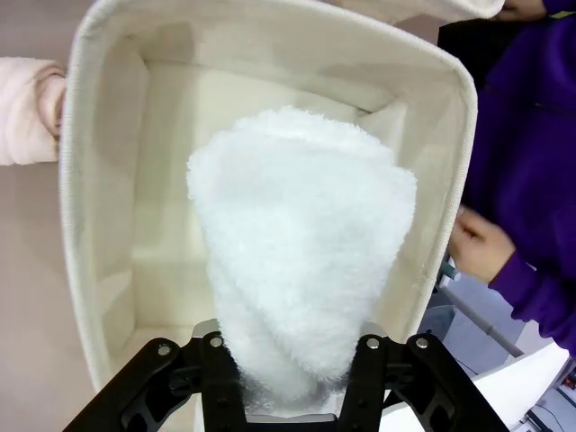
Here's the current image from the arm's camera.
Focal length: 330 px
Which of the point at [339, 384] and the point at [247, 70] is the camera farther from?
The point at [247, 70]
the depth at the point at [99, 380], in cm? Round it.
About 16 centimetres
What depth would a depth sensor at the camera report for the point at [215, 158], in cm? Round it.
About 10 centimetres
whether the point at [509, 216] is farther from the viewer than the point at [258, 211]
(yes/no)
Yes
